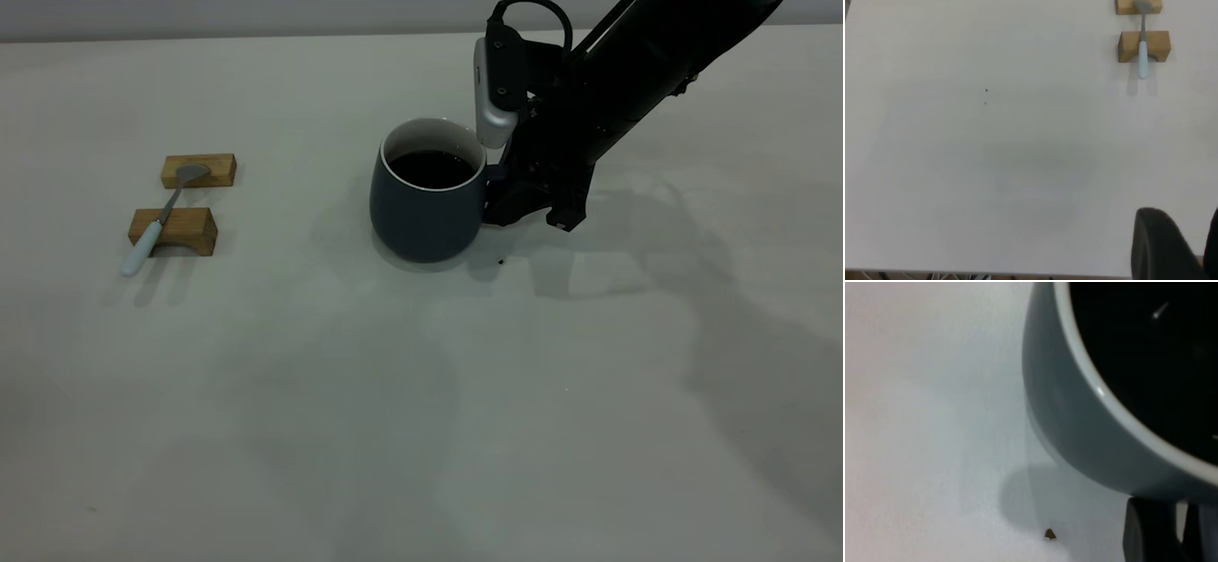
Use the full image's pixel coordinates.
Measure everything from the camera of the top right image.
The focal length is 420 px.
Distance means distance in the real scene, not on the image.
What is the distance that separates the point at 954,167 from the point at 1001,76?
0.464 feet

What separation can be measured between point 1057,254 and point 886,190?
0.690ft

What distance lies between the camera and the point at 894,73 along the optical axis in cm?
56.5

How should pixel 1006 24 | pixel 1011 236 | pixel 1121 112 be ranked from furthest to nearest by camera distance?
pixel 1006 24 → pixel 1121 112 → pixel 1011 236

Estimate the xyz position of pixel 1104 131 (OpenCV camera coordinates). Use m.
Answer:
(0.090, -0.010, 0.518)

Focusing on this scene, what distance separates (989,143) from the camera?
0.52m

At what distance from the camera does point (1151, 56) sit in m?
0.56

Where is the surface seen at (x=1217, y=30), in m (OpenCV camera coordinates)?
(0.254, -0.149, 0.582)

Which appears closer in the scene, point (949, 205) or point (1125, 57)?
point (949, 205)

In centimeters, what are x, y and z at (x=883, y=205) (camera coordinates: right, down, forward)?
(-17.1, 7.5, 48.3)

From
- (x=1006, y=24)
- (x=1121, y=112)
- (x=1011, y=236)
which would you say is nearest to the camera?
(x=1011, y=236)

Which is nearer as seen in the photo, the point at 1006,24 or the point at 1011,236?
the point at 1011,236

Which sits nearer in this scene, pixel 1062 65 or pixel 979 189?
pixel 979 189

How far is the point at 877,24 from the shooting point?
0.60 metres

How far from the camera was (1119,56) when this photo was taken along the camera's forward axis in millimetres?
561

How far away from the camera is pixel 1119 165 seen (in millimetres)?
498

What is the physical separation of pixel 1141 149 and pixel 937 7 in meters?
0.35

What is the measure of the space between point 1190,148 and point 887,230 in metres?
0.36

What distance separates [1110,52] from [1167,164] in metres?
0.17

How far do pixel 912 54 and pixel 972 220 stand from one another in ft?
0.83

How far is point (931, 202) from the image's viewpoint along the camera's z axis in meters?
0.48

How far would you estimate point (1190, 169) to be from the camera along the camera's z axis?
493 mm

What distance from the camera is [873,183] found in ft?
1.62
